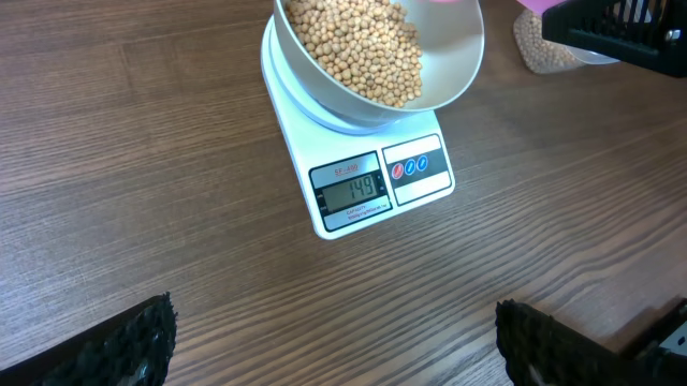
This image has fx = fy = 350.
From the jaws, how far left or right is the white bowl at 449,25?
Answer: 0.090 m right
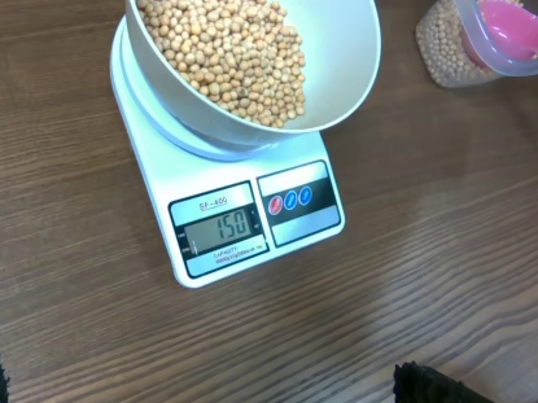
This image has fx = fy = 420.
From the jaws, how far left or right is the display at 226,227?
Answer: 0.010 m right
